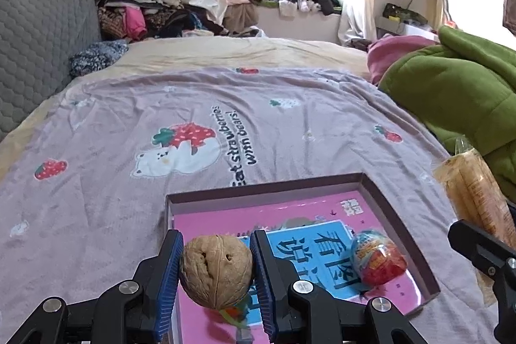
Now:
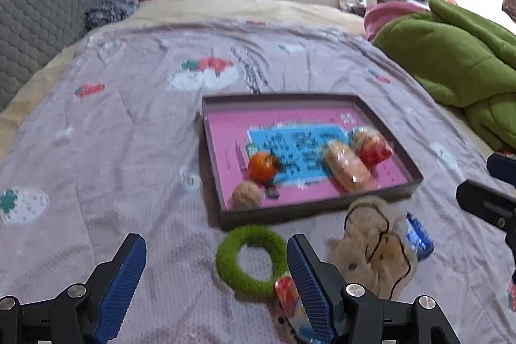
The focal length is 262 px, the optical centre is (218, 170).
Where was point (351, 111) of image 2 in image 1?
[356, 196]
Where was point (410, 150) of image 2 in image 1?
[426, 240]
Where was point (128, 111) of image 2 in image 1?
[85, 206]
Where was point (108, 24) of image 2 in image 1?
[91, 72]
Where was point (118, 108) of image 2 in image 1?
[75, 200]
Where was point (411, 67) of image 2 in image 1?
[421, 112]
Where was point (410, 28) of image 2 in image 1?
[420, 67]
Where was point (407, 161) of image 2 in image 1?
[423, 266]
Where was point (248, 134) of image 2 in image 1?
hidden
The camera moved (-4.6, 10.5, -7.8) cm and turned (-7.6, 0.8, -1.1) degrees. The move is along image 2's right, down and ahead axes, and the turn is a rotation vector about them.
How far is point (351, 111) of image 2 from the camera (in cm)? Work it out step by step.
In image 1: (356, 196)
Lens distortion: too large to triangulate
Depth by eye ≈ 44.6 cm
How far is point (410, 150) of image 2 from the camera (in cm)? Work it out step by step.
In image 1: (426, 240)
Lens distortion: too large to triangulate
Depth by eye ≈ 37.9 cm
